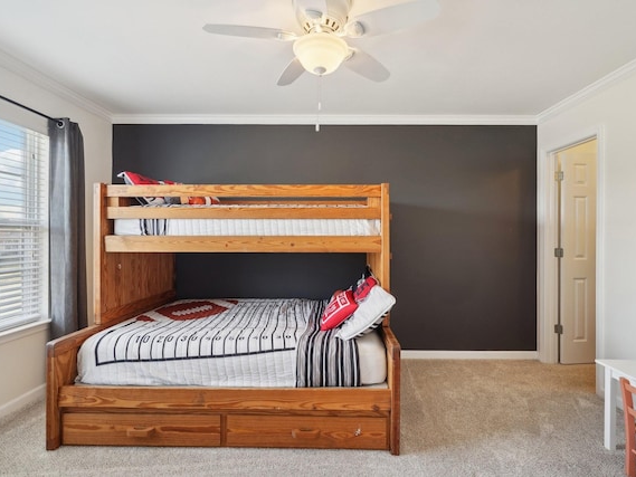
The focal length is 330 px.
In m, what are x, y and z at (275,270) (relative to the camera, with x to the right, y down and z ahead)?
(-0.40, 0.31, 3.17)

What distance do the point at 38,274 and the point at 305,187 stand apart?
2055 mm

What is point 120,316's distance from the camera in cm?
236

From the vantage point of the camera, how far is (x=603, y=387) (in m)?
2.34

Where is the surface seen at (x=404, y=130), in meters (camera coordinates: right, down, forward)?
(0.81, -1.01, 3.10)

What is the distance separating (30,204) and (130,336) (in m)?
1.34

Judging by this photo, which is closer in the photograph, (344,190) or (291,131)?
(344,190)

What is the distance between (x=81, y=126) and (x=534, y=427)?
3.96 meters

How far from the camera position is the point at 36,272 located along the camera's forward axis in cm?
246

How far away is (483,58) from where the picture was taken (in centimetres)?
203

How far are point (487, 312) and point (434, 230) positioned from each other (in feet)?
3.01

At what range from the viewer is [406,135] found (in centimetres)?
310

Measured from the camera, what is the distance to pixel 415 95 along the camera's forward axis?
103 inches

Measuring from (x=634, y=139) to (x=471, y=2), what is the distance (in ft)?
4.87

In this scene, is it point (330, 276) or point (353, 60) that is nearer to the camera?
point (353, 60)

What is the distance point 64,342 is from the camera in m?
1.86

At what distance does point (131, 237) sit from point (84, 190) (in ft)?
2.74

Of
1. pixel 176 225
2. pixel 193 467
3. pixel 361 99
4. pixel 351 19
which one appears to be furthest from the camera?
pixel 361 99

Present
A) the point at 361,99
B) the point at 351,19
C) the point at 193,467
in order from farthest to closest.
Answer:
the point at 361,99 > the point at 193,467 > the point at 351,19

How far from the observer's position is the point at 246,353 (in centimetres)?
185

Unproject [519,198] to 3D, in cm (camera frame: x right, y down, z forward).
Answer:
(188, -38, 306)

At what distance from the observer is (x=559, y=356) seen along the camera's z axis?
295cm

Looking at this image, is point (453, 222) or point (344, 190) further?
point (453, 222)
